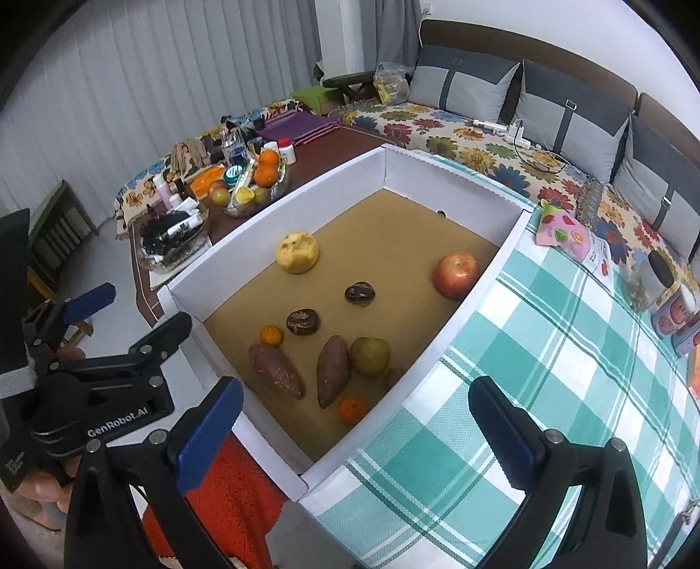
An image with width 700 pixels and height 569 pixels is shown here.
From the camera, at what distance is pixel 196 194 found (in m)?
0.710

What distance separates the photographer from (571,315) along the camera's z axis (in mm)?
342

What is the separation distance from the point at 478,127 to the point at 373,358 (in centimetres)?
121.8

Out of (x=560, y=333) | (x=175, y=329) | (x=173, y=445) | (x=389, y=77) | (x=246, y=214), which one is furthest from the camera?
(x=389, y=77)

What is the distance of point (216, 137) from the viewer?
0.915m

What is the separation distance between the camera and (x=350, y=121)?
1.075 m

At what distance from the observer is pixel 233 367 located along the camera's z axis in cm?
33.8

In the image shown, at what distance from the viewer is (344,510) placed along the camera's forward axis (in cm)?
23.5

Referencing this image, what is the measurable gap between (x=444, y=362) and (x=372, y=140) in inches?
33.43

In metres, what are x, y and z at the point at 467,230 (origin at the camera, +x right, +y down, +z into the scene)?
(0.207, -0.130, 0.450)

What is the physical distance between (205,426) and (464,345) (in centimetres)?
32.9

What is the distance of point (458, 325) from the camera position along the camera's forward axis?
24.6cm

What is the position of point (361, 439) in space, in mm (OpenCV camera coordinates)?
(6, 111, 195)

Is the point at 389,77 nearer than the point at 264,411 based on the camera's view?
No

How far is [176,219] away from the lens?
58.3cm

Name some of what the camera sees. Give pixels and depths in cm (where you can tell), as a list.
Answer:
- green pear (370, 356): 29.5 cm
- white cardboard box (477, 280)
- yellow fruit (298, 252): 38.1 cm
- green checked cloth (547, 350): 31.6 cm
- red apple (456, 275): 33.7 cm

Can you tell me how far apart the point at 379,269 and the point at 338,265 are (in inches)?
2.54

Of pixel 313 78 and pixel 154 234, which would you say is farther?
pixel 313 78
